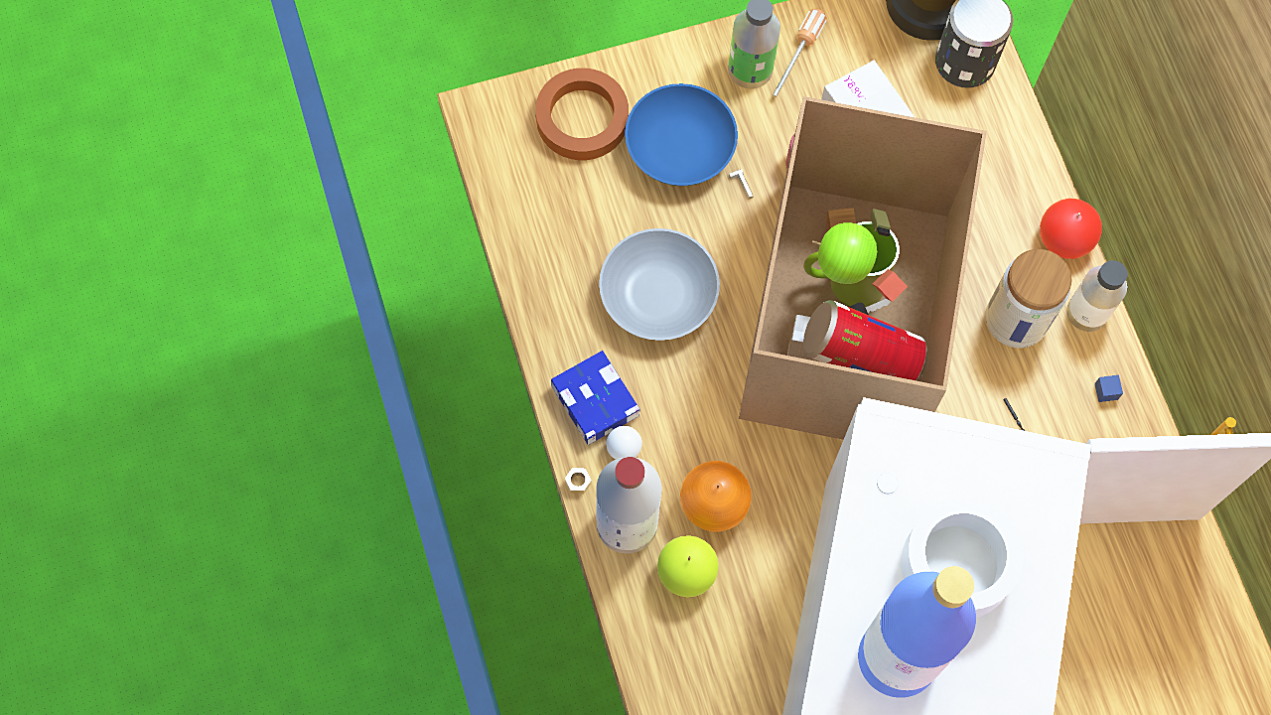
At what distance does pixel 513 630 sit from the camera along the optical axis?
2.700 meters

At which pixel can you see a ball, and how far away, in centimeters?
[624, 442], 209.4 centimeters

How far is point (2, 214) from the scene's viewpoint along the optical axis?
2902 mm

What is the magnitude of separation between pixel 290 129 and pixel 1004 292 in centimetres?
131.6

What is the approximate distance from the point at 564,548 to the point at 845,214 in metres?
0.783

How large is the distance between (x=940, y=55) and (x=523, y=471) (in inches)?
35.63

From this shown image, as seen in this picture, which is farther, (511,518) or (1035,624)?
(511,518)

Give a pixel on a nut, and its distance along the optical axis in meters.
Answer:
(578, 473), 2.113 meters

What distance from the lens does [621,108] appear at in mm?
2250

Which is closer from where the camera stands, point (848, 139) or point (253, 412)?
point (848, 139)

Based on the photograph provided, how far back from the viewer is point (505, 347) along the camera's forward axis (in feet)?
9.331

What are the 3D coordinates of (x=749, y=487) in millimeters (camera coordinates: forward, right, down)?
(2068, 124, 141)

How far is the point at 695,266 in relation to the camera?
2195 mm

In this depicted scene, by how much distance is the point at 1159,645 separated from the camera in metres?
2.068

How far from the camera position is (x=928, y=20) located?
2.285 metres

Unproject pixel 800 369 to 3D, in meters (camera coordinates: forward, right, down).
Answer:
(1.959, 0.171, 0.013)

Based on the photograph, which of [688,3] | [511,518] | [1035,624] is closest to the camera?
[1035,624]

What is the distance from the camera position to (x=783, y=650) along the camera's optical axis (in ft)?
6.754

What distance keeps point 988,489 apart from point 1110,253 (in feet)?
3.288
